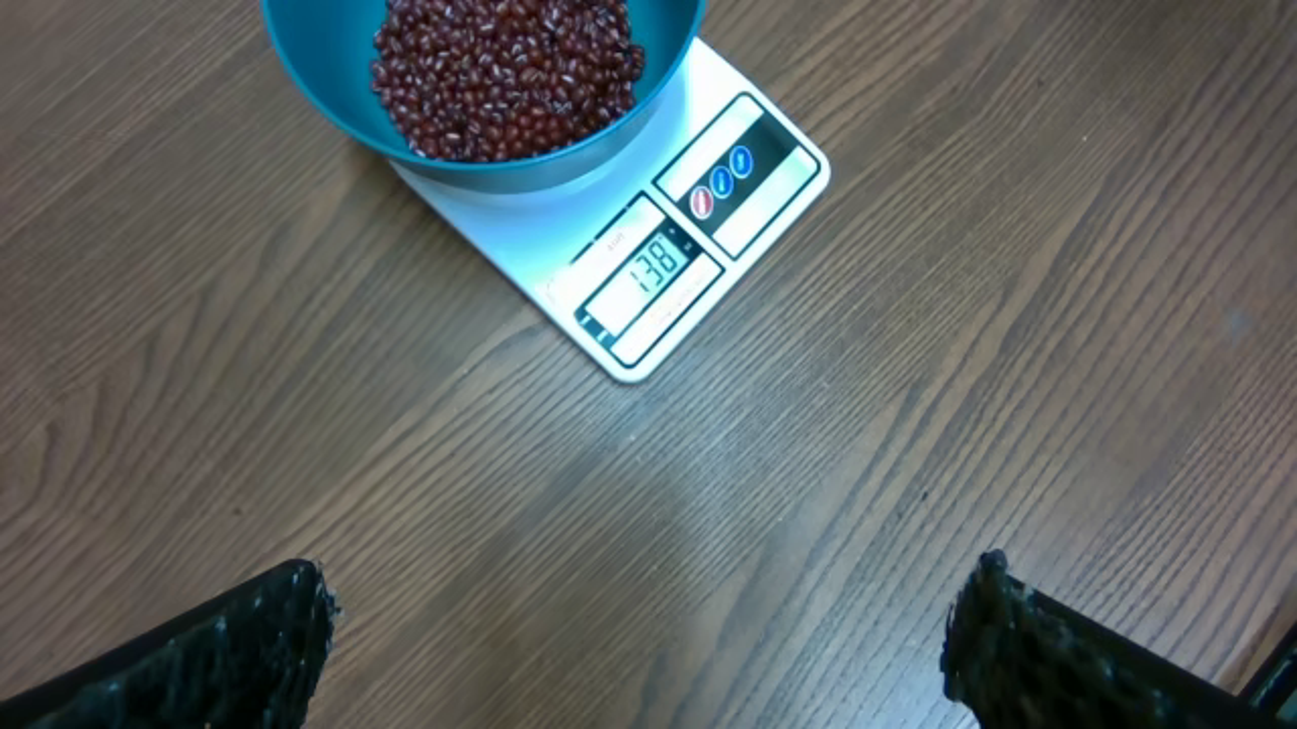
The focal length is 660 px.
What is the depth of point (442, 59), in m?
0.28
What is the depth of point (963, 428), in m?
0.32
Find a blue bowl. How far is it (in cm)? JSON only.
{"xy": [339, 39], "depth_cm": 27.8}
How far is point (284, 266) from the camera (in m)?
0.33
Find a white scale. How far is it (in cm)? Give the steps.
Position in the image: (623, 246)
Opposite edges: (514, 281), (723, 61)
Size in pixels = sqrt((723 - 514)^2 + (281 - 61)^2) = 303 px
True size: about 15.1 cm
Distance = focal length * true size / size in pixels = 660 * 15.1 / 303 = 32.9 cm
